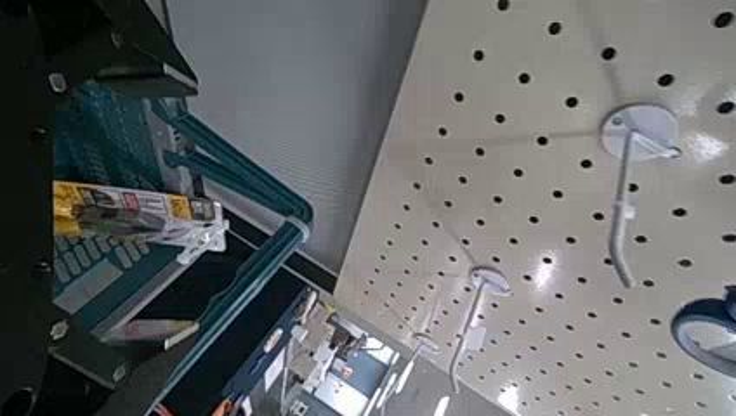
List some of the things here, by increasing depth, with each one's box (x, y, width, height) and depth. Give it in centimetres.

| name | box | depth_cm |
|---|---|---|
| white pegboard hook | [601, 104, 79, 184] | 19.6 |
| white pegboard | [337, 0, 399, 416] | 25.2 |
| yellow packaged tool | [54, 180, 175, 83] | 28.4 |
| white pegboard hook | [450, 267, 62, 126] | 33.2 |

